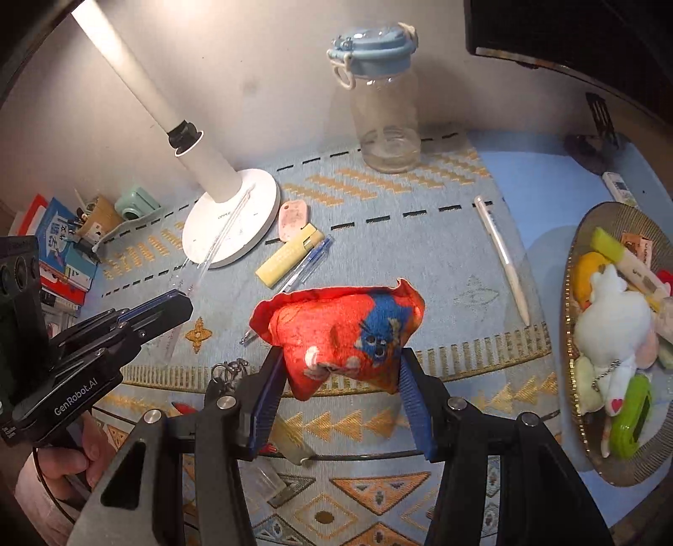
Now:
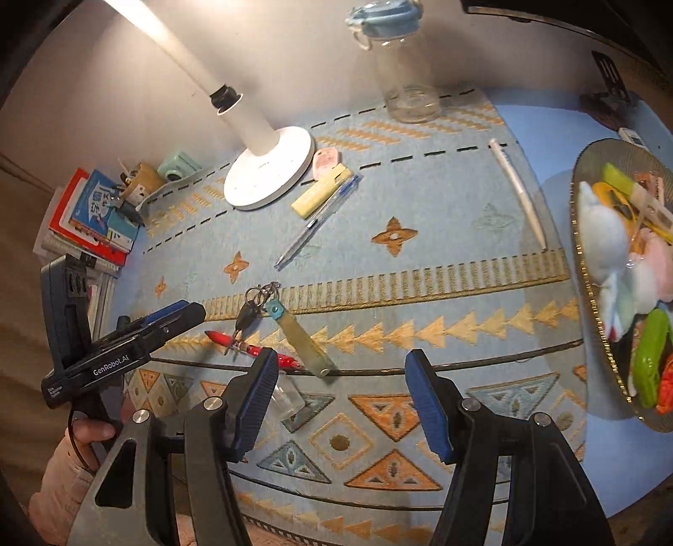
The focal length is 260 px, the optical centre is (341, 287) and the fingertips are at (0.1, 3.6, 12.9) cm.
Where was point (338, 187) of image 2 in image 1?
[307, 253]
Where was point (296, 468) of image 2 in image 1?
[283, 537]
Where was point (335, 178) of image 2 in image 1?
[304, 242]
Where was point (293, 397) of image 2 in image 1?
[273, 478]
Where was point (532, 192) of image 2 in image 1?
[518, 261]
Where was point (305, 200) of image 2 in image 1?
[271, 267]
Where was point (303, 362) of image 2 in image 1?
[280, 448]
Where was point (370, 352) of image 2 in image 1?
[348, 439]
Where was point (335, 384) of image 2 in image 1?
[315, 467]
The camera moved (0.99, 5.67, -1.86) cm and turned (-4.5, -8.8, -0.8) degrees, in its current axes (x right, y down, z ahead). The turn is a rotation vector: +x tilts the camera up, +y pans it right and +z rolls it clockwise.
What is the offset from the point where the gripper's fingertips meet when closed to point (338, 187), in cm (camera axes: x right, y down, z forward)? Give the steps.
In image 1: (307, 253)
Lens distortion: too large to triangulate
Estimated depth ≈ 27.9 cm
Right of the camera ≈ -0.3 cm
Down from the camera ≈ -11.3 cm
Offset = (right, down, depth) − fingertips = (-0.3, -11.3, 27.9) − (0.1, 3.6, 12.9) = (-0.4, -14.9, 15.0) cm
Is that point where the fingertips would close? no
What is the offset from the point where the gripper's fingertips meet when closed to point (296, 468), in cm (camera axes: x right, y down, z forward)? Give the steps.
In image 1: (283, 537)
Lens distortion: too large to triangulate
Estimated depth ≈ 20.3 cm
Right of the camera ≈ -4.3 cm
Down from the camera ≈ 17.5 cm
Offset = (right, down, depth) − fingertips = (-4.3, 17.5, 20.3) − (0.1, 3.6, 12.9) = (-4.4, 13.9, 7.4) cm
Is that point where the fingertips would close? no
